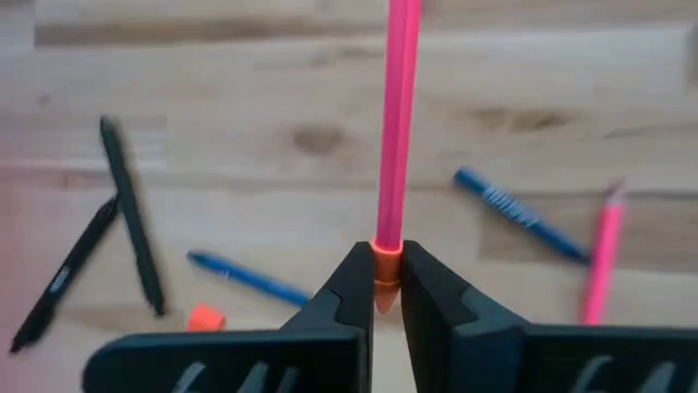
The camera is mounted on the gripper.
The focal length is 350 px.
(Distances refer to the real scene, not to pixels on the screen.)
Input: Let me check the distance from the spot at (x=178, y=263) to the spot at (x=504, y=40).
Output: Roughly 0.249 m.
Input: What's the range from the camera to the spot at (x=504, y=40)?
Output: About 0.200 m.
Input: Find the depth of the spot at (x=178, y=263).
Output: Estimated at 0.240 m.
